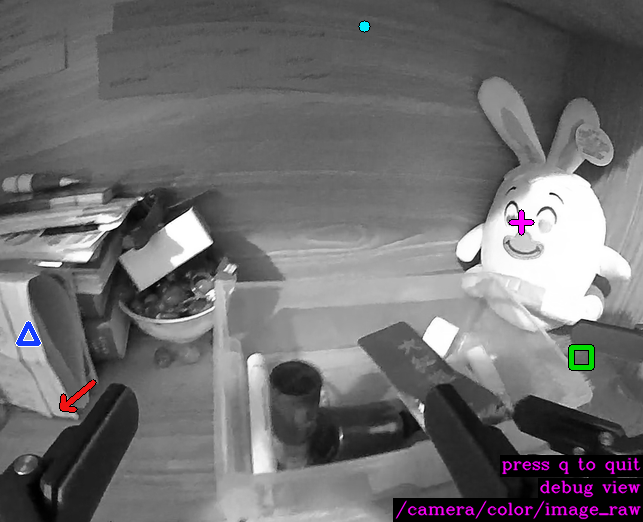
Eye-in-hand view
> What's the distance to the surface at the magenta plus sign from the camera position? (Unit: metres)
0.340
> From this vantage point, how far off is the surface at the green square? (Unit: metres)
0.345
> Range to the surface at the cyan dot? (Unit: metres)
0.291
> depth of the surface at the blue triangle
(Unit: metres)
0.171
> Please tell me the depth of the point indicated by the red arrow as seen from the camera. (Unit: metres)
0.211
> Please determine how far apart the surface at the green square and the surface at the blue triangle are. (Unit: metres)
0.528
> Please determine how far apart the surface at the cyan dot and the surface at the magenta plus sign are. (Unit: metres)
0.245
